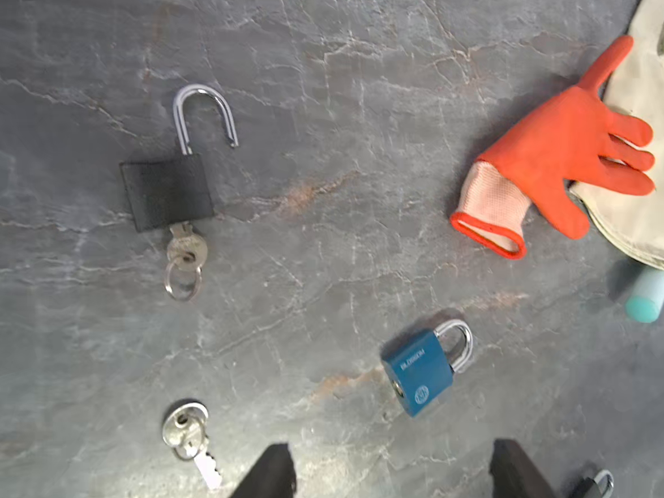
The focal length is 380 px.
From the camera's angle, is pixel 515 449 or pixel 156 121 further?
pixel 156 121

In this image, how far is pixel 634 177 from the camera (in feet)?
0.888

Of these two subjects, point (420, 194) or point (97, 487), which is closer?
point (97, 487)

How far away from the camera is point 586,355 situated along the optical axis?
0.297 metres

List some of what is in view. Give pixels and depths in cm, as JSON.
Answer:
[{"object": "black padlock", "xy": [168, 191], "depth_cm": 18.0}, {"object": "worktop", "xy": [11, 3], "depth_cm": 17.2}, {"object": "key", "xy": [187, 250], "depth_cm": 18.8}]

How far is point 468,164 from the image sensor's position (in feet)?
0.827

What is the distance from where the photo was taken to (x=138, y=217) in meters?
0.176

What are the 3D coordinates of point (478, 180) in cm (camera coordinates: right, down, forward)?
(9.5, -4.1, 23.4)

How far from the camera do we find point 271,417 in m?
0.207

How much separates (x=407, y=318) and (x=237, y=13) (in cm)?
18.2

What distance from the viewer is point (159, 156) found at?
0.189m

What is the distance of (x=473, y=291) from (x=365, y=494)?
13.7 cm

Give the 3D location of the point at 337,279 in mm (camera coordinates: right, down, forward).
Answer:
(5, 16, 219)

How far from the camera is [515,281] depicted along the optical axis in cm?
26.8

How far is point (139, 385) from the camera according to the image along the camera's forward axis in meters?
0.187

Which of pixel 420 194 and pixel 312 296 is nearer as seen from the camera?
pixel 312 296

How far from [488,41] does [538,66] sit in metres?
0.051

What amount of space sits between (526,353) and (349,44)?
0.772 ft
